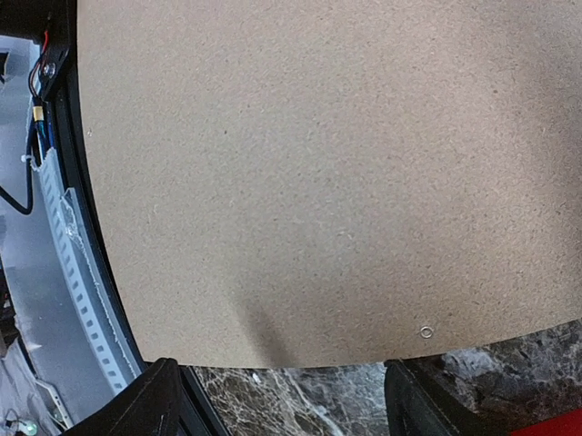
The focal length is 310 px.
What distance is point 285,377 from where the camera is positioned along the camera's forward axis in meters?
0.12

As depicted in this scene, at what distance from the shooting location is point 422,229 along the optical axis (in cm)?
8.4

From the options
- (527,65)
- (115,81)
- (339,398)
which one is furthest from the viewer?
(115,81)

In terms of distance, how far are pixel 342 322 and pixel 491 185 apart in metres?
0.06

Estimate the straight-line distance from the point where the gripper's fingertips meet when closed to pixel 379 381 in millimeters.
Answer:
35

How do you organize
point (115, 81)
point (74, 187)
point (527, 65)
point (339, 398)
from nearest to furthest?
point (527, 65) → point (339, 398) → point (115, 81) → point (74, 187)

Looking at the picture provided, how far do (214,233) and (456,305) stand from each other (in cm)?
9.2

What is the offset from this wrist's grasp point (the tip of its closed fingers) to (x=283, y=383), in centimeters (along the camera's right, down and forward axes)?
(0.0, 1.7, 2.5)

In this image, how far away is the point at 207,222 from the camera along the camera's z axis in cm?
12.4

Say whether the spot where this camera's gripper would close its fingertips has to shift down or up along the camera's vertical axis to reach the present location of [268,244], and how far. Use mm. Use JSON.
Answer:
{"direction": "up", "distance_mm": 43}

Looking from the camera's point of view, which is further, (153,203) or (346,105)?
(153,203)

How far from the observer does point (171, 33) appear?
0.407 ft

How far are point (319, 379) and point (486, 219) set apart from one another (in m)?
0.08

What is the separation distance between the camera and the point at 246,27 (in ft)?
0.34

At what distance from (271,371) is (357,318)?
0.05m

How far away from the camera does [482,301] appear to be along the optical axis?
0.08 metres

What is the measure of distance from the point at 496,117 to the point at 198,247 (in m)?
0.12

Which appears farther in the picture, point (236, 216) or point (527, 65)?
point (236, 216)

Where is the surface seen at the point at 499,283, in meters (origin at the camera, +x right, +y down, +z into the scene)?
(0.062, 0.019, 0.073)

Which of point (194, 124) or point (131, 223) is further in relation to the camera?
point (131, 223)

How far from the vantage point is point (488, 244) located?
0.07m

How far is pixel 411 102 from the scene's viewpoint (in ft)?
0.26

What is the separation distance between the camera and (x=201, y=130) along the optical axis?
0.12 meters

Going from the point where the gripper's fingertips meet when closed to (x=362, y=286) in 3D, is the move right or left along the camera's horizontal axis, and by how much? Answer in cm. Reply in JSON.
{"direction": "right", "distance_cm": 2.5}

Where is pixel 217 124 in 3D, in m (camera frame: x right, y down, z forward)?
(-0.025, -0.036, 0.115)

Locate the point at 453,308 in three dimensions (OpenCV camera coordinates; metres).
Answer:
(0.051, 0.027, 0.081)
